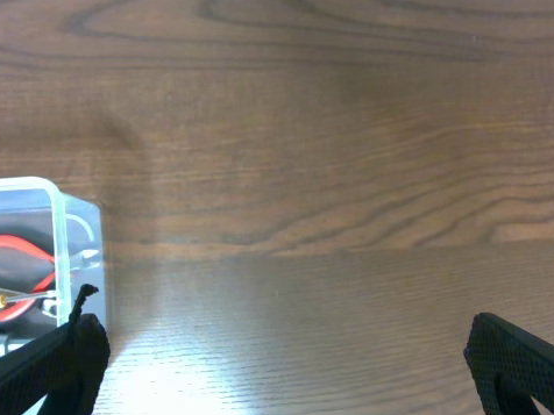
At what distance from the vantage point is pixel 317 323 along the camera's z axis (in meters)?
0.366

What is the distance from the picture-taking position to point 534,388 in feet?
0.231

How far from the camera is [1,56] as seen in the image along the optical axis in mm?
382

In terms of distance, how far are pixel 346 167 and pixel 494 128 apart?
0.164 m

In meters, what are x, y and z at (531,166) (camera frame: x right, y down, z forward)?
(0.266, -0.043, 0.386)

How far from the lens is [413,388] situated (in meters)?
0.363

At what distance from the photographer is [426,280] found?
373 mm

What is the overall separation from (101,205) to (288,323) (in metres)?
0.215

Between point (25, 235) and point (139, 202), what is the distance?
11.2 cm

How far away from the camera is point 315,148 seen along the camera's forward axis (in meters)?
0.382

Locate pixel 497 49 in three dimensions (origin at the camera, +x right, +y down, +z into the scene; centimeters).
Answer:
(23.7, -17.0, 39.7)

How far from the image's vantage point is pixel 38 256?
0.357 metres

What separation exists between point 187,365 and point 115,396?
72mm

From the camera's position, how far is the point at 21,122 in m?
0.377

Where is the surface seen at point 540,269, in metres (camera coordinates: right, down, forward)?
(0.269, 0.063, 0.377)

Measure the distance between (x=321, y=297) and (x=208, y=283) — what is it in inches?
4.35

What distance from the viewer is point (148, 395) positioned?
356 millimetres

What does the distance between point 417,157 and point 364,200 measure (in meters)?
0.071
